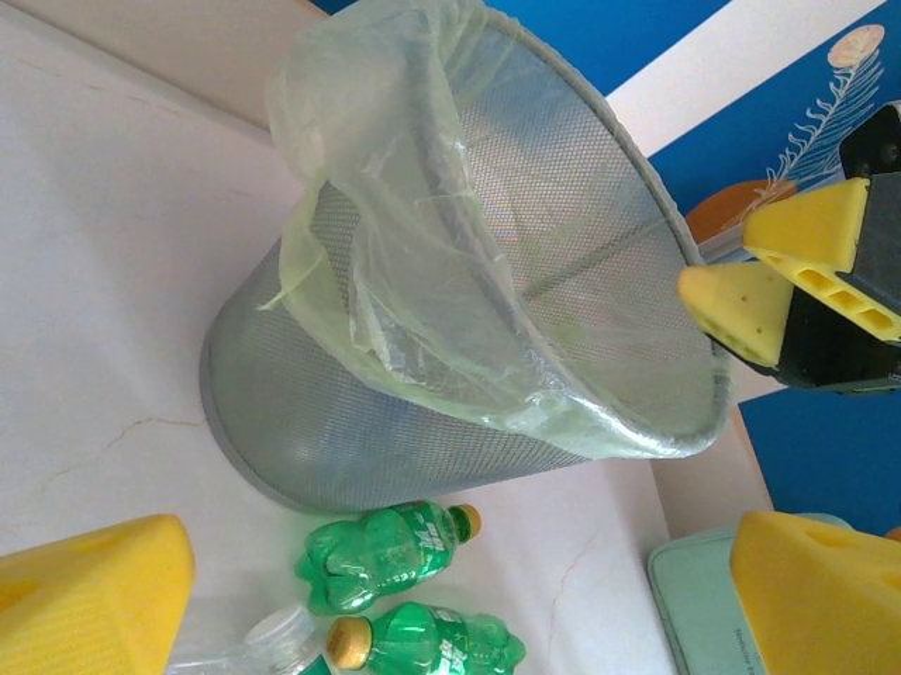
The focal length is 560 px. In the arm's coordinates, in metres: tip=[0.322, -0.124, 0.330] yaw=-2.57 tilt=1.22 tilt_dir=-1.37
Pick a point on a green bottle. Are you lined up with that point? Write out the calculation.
Green bottle: pixel (417, 639)
Spot straight below the gripper: (35, 667)
Error right in the image: about 0.208 m
Error up in the image: about 0.023 m
Image right, in the arm's axes = (cos(yaw), sin(yaw)) = (cos(-2.57), sin(-2.57)) = (-0.841, -0.541)
Image up, in the arm's axes = (-sin(yaw), cos(yaw)) = (0.541, -0.841)
Move = error right * image right + error up * image up = 0.208 * (-0.841, -0.541) + 0.023 * (0.541, -0.841) = (-0.162, -0.132) m
Goal = tip + move = (0.322, -0.124) + (-0.162, -0.132) = (0.160, -0.256) m
Length of the move = sqrt((-0.162)^2 + (-0.132)^2) = 0.209 m
Lined up (within 0.02 m)? 0.209 >= 0.02, so no
